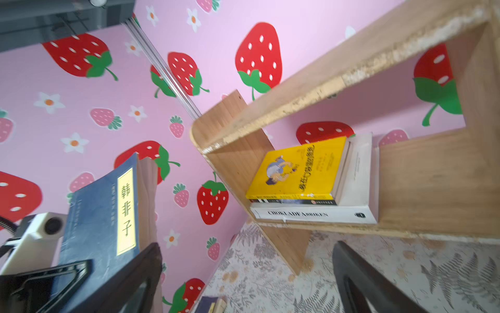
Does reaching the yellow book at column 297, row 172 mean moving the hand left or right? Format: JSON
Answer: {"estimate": "right"}
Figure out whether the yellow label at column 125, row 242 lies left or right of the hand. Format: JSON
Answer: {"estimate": "left"}
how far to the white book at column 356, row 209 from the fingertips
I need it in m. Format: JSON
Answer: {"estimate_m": 0.232}
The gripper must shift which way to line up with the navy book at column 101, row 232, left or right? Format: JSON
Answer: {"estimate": "left"}
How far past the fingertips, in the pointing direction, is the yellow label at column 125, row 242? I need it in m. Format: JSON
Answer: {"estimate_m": 0.072}
